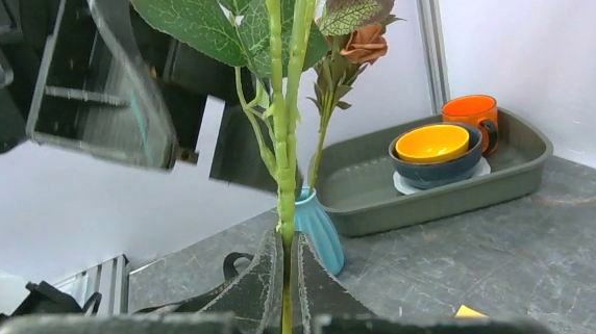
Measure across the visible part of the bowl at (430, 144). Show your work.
Physical span ≈ 11.0 cm
Edge pixels: (395, 149), (468, 138)
Span in the image = √((468 - 395)² + (149 - 138)²) = 74 px
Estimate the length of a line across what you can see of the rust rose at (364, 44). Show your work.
Physical span ≈ 4.4 cm
Edge pixels: (341, 49), (385, 41)
Span in the image = √((385 - 341)² + (49 - 41)²) = 45 px
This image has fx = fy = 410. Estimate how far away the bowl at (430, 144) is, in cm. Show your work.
Depth = focal length × physical span / span in the image = 410 × 11.0 / 74 = 60.9 cm
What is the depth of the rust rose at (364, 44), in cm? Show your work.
Depth = focal length × physical span / span in the image = 410 × 4.4 / 45 = 40.1 cm
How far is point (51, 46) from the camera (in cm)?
18.1
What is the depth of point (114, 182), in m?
0.723
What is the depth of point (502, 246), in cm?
50.8
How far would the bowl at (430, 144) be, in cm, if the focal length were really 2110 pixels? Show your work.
Depth = focal length × physical span / span in the image = 2110 × 11.0 / 74 = 313.6 cm
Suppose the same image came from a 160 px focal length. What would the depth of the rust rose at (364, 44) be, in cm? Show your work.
Depth = focal length × physical span / span in the image = 160 × 4.4 / 45 = 15.6 cm
